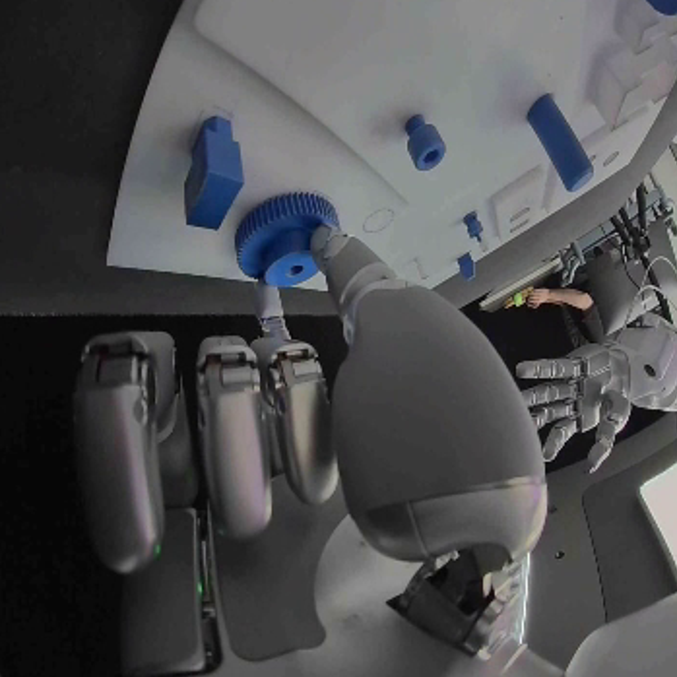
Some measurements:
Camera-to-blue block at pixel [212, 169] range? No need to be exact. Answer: I'd estimate 61 mm.
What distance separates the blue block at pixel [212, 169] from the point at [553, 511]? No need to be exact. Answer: They're about 3040 mm apart.
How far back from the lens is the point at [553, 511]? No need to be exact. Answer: Roughly 1801 mm from the viewpoint.
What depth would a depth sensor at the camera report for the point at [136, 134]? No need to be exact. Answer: I'd say 60 mm.
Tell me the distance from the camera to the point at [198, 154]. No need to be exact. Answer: 66 mm.
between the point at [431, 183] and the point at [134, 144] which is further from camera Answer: The point at [431, 183] lies farther out.
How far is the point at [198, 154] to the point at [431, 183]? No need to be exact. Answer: About 111 mm.
